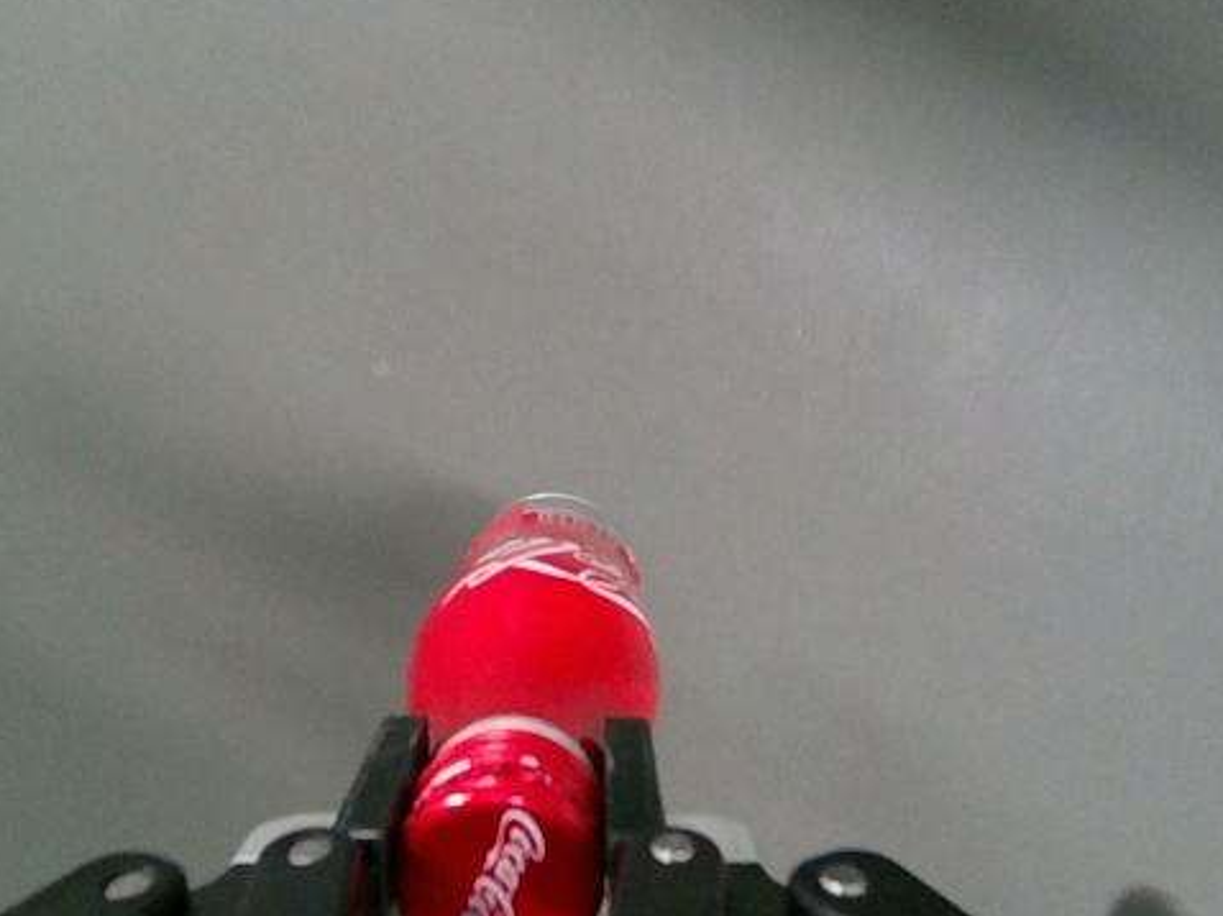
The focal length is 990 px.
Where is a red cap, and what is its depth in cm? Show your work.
Location: (505, 822)
Edge pixels: (400, 848), (602, 848)
Size in the image = 602 - 400 = 202 px
Actual size ≈ 2.2 cm
Distance = focal length · actual size / size in the image = 990 · 2.2 / 202 = 10.8 cm
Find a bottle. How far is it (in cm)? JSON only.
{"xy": [533, 651], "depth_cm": 14.4}
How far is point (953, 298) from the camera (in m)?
0.440
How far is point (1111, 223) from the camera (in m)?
0.432
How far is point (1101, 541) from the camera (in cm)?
44.3
